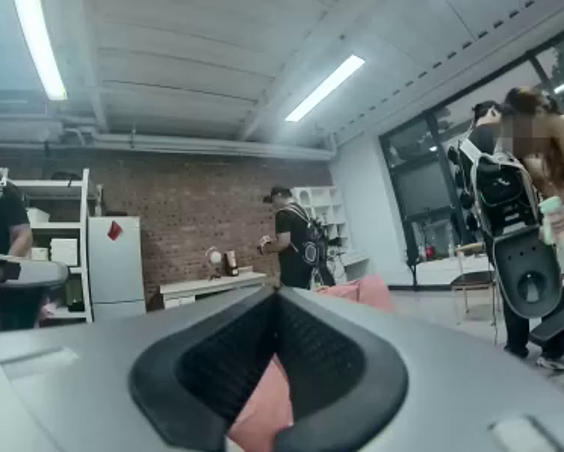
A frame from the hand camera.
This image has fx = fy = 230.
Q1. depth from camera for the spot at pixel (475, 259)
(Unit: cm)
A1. 230.9 cm

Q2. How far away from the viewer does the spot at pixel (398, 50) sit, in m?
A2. 1.874 m

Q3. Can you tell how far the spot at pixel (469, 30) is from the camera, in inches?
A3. 58.4 in

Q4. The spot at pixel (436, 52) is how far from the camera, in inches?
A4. 73.7 in

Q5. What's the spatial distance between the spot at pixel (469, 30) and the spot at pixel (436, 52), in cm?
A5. 47.3 cm

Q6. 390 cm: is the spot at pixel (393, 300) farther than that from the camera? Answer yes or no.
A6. no

